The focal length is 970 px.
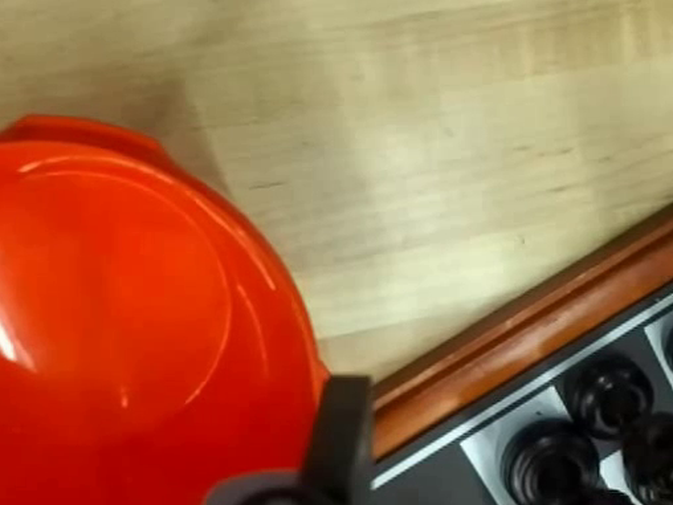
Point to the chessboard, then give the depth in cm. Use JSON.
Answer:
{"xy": [621, 280], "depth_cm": 34.1}

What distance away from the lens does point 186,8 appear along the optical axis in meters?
0.317

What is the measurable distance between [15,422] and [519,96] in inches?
8.02

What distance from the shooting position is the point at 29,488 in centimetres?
32.0

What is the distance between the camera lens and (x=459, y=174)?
0.340m

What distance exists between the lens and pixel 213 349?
1.127 ft

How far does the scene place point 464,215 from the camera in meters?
0.343

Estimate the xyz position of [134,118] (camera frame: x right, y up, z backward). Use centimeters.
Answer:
(-6.3, 4.2, -32.4)

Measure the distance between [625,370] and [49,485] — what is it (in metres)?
0.199

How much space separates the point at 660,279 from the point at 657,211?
1.06 inches

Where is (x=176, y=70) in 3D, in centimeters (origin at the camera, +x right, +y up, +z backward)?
(-4.9, 5.7, -32.1)

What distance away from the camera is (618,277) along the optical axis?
0.342 meters

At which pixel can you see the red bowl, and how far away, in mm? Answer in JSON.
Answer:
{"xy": [23, 362], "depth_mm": 337}

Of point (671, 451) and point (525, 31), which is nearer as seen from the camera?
point (671, 451)

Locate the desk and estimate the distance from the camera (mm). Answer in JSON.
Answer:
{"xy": [410, 56], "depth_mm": 328}

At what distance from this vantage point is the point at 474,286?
1.147 ft

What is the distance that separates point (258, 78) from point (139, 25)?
0.128 ft

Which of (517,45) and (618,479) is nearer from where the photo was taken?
(517,45)

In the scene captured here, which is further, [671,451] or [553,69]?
[553,69]

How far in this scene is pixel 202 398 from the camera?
344 mm
